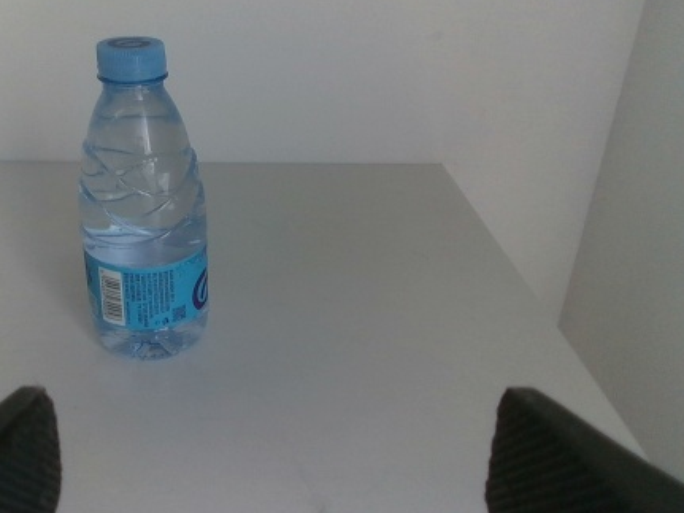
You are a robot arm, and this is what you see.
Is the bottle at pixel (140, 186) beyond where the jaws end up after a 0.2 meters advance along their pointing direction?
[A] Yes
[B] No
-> A
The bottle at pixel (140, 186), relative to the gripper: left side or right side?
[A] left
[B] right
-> A
